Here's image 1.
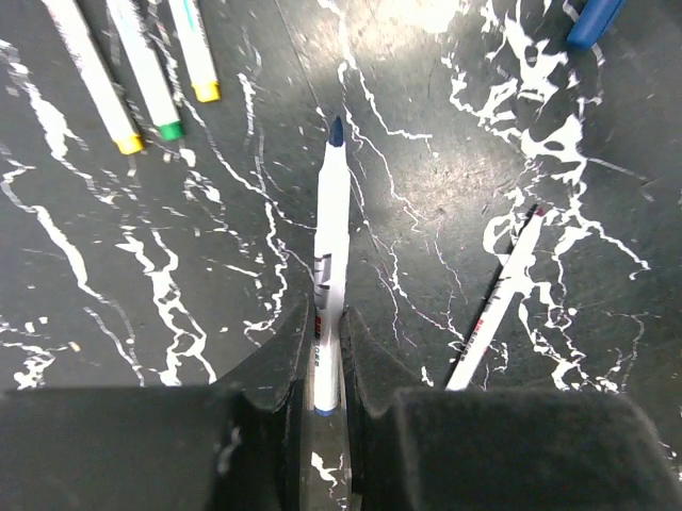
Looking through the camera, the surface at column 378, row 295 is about 9.2 inches away.
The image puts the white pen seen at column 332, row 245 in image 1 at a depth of 4.8 inches.
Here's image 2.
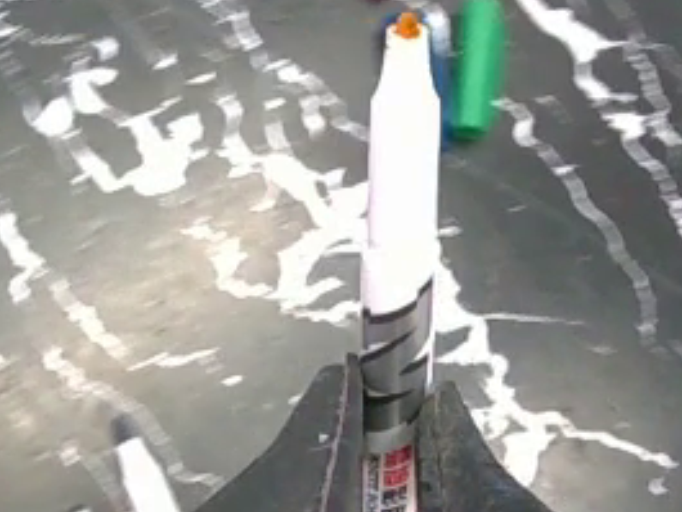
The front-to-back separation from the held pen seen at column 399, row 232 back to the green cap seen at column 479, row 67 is 6.6 inches.
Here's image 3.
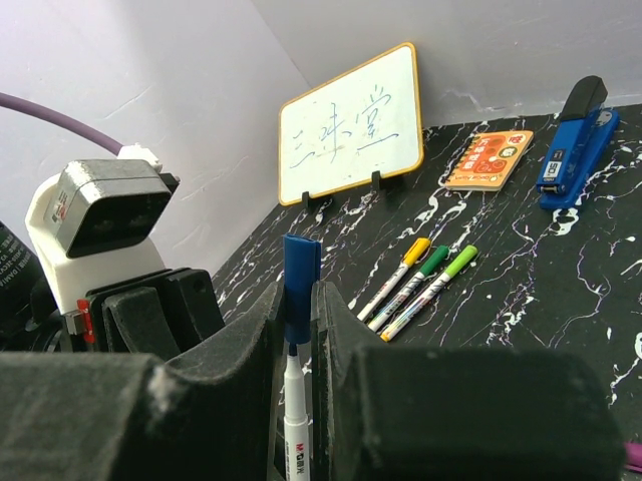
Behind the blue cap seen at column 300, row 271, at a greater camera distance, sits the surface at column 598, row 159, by 10.7 inches.
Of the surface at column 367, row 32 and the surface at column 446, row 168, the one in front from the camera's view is the surface at column 446, row 168.
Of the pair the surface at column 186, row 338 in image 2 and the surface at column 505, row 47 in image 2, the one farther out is the surface at column 505, row 47 in image 2.
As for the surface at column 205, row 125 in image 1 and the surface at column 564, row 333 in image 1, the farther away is the surface at column 564, row 333 in image 1.
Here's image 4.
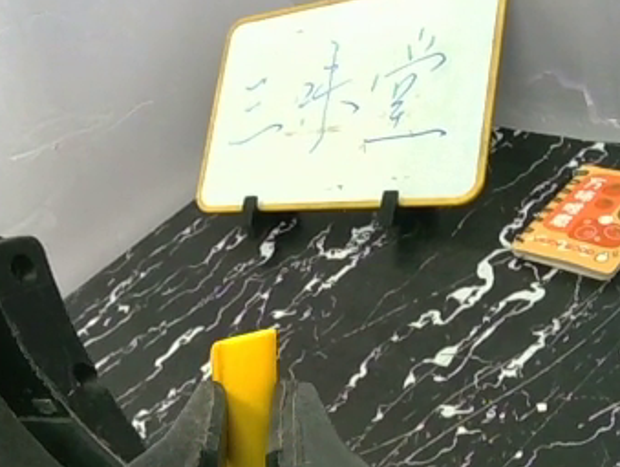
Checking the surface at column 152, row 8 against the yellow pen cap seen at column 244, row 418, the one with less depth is the yellow pen cap seen at column 244, row 418.
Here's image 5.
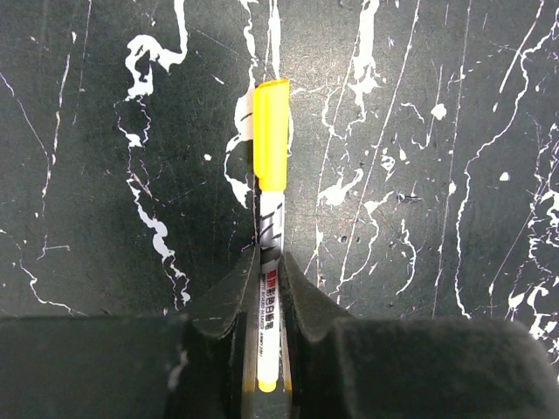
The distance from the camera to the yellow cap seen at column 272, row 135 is 4.9 inches.
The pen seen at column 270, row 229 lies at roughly 5.5 inches from the camera.
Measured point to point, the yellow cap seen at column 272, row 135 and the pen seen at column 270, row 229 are 1.5 inches apart.
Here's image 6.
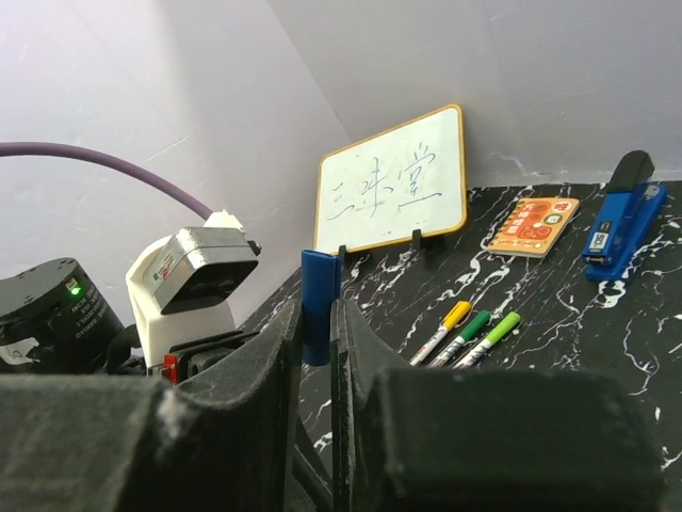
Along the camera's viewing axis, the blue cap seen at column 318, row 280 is 5.6 inches out.
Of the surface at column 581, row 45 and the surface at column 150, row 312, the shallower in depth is the surface at column 150, row 312.
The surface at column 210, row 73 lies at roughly 29.4 inches from the camera.
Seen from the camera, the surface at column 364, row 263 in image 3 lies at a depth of 20.8 inches.
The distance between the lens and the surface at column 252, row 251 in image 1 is 8.9 inches.
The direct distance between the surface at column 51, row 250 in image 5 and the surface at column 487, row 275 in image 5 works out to 8.1 inches.
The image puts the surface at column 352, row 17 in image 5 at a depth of 5.0 inches.
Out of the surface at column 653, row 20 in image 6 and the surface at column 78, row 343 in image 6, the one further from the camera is the surface at column 653, row 20 in image 6.
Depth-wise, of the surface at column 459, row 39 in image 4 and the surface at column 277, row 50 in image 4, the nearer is the surface at column 459, row 39 in image 4.
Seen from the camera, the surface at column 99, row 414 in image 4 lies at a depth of 7.0 inches.
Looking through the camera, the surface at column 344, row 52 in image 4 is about 27.1 inches away.
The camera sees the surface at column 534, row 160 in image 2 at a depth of 11.9 inches.
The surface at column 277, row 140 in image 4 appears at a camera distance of 27.6 inches.
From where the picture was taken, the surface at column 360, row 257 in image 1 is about 8.9 inches away.
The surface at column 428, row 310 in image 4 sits 20.7 inches from the camera.
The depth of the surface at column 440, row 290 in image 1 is 9.1 inches.
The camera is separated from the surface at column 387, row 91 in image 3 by 24.4 inches.
